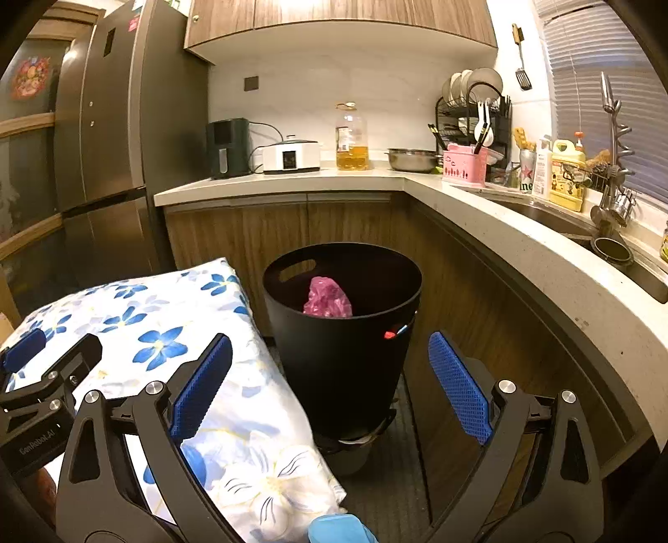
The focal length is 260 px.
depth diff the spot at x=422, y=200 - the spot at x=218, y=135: -41.3 cm
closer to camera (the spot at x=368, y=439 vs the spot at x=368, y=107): the spot at x=368, y=439
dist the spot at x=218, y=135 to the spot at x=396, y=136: 93.9 cm
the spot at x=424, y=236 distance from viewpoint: 70.6 cm
